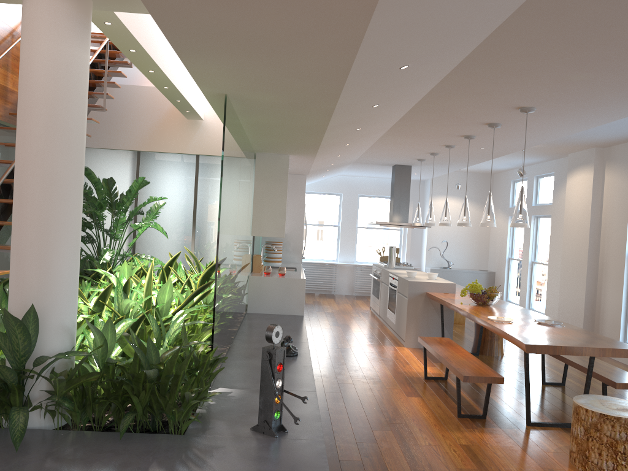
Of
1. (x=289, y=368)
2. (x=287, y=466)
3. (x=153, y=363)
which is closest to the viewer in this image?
(x=287, y=466)

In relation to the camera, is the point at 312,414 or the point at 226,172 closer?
the point at 312,414

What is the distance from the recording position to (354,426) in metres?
3.99

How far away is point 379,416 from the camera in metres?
4.23

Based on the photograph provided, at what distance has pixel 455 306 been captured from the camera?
5637mm

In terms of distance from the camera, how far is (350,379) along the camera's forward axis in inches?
205

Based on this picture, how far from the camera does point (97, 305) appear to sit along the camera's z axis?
371cm

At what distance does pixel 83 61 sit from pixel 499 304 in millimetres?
4812

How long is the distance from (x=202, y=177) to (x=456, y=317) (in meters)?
4.59

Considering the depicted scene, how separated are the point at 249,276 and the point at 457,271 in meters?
5.62

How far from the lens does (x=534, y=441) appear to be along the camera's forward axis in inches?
154

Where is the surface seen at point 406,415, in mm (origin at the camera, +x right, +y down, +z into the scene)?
(733, 1420, 4290)

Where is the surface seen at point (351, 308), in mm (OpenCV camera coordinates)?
(662, 1307, 9702)

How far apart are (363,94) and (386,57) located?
0.78m

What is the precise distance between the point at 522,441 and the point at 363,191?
26.5ft

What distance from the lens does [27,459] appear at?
2.37m

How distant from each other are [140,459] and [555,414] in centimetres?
353

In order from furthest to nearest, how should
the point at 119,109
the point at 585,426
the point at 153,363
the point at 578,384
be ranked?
the point at 119,109 > the point at 578,384 > the point at 585,426 > the point at 153,363

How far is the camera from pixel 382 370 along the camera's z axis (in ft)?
18.4

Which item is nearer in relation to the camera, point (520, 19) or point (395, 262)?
point (520, 19)

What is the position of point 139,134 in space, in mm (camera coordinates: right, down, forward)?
(-2217, -1290, 6910)

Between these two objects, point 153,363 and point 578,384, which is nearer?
point 153,363

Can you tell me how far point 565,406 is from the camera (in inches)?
187
